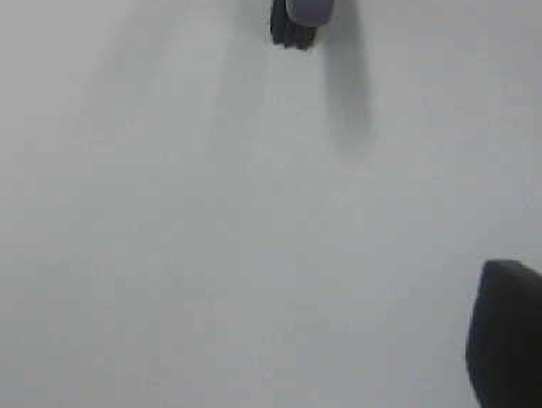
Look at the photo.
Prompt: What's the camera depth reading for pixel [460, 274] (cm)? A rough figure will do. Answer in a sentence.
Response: It's about 44 centimetres away.

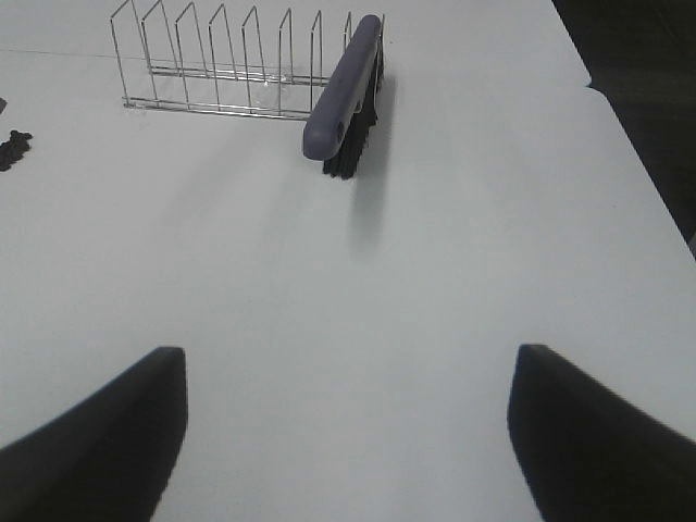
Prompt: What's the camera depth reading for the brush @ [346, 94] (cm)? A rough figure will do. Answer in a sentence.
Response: It's about 44 centimetres away.

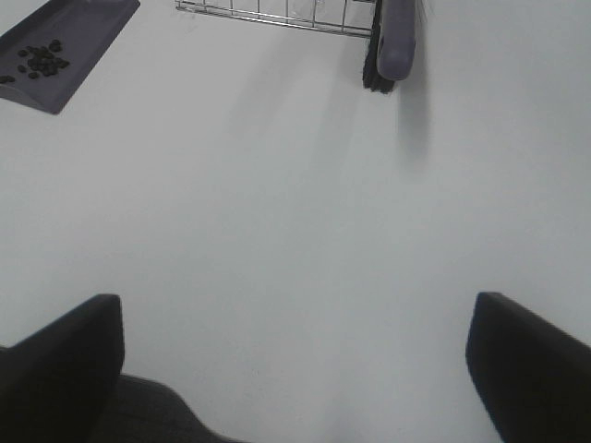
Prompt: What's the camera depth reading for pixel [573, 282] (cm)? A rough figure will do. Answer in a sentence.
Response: It's about 39 centimetres away.

